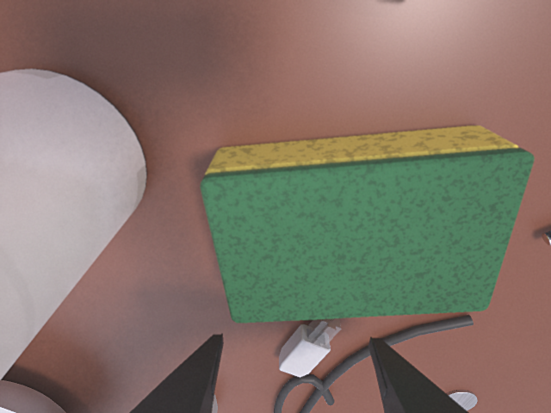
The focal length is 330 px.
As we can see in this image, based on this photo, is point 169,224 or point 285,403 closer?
point 169,224

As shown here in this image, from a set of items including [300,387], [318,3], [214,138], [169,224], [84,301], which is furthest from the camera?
[300,387]

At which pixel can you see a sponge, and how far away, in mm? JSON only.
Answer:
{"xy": [364, 223], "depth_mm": 109}

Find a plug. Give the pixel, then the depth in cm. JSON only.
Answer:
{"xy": [307, 346], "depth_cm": 17.0}

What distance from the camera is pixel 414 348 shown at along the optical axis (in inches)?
7.33

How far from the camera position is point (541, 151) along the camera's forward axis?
127 millimetres

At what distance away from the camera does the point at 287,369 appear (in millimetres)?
181

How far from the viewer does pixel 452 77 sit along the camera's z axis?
0.12m

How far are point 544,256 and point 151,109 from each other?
18.4 centimetres

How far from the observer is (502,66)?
0.11 metres

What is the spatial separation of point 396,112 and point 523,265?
0.335 feet

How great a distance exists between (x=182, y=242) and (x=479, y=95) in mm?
135

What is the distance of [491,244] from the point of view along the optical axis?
11.2cm

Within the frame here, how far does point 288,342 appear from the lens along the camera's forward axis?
0.595 ft

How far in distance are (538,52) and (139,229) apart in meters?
0.17

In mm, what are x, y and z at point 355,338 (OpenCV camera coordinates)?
(45, 74, 183)

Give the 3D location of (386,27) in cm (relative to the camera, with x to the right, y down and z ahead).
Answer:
(3.7, -5.9, 10.8)

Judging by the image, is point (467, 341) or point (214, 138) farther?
point (467, 341)

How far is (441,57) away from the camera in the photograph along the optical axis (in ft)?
0.37

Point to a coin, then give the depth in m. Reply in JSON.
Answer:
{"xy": [464, 398], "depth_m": 0.206}
